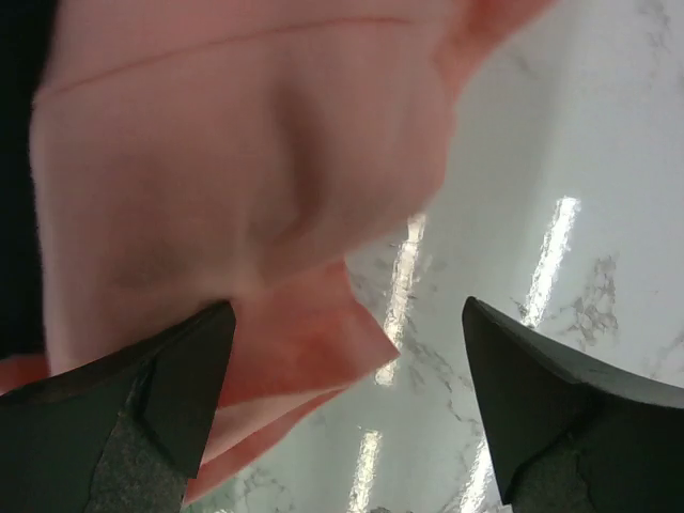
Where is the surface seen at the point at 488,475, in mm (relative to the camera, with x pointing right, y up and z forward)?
(85, -132, 252)

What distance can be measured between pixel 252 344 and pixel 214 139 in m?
0.076

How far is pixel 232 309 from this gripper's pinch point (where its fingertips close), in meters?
0.040

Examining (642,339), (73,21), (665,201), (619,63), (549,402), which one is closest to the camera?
(549,402)

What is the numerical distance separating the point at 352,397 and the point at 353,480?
0.060 meters

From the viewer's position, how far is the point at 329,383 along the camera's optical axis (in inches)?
6.82

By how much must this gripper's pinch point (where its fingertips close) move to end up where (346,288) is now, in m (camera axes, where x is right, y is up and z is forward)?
(0.001, 0.005, 0.037)

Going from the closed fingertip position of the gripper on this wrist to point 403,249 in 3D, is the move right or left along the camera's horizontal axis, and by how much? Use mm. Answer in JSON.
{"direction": "right", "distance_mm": 27}

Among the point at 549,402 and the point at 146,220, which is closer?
the point at 549,402

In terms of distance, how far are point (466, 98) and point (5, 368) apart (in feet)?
0.680

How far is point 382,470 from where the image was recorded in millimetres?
238

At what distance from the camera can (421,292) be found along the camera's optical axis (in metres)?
0.199

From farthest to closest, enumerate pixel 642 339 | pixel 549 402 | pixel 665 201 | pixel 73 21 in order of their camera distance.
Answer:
pixel 642 339, pixel 665 201, pixel 73 21, pixel 549 402

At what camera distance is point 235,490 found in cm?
22.9

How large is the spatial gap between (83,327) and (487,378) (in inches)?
4.89

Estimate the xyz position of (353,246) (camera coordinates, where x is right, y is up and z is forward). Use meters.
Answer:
(0.002, 0.005, 0.173)

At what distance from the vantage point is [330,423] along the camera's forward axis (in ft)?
0.724

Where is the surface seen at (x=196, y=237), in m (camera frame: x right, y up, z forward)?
(-0.048, 0.006, 0.133)

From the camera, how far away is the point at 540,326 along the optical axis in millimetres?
216

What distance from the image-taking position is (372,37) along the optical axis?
0.137 m

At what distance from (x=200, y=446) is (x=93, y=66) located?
114 mm

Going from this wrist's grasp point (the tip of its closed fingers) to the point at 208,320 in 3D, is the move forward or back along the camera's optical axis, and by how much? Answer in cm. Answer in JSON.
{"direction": "back", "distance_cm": 2.3}

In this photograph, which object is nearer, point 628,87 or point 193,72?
point 193,72

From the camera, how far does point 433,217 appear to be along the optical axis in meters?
0.186

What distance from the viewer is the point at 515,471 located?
0.102 m

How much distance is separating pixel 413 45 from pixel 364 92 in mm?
27

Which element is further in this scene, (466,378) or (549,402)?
(466,378)
